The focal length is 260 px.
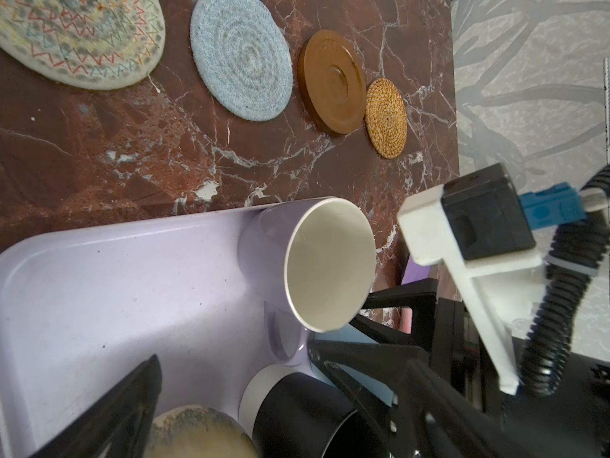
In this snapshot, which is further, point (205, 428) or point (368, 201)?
point (368, 201)

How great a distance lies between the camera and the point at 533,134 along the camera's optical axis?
0.553 metres

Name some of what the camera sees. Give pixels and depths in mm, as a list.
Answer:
- tray (105, 302): 161 mm

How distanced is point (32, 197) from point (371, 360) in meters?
0.218

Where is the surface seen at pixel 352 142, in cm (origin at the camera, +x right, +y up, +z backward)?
(6.1, 10.5, -34.3)

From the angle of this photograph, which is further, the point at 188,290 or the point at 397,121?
the point at 397,121

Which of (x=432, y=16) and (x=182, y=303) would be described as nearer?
(x=182, y=303)

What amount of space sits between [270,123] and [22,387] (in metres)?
0.256

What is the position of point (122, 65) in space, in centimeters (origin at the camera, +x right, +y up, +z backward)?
(-12.6, 10.5, -16.5)

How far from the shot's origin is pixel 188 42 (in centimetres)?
20.2

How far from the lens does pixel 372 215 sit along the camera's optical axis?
1.218 feet

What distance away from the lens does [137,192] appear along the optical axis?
17.7cm

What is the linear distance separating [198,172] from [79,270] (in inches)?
4.10

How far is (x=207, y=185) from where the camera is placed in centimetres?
21.3

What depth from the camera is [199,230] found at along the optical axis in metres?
0.204

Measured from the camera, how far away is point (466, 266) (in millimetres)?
124

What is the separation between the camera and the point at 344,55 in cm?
31.9

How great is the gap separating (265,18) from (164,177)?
177mm
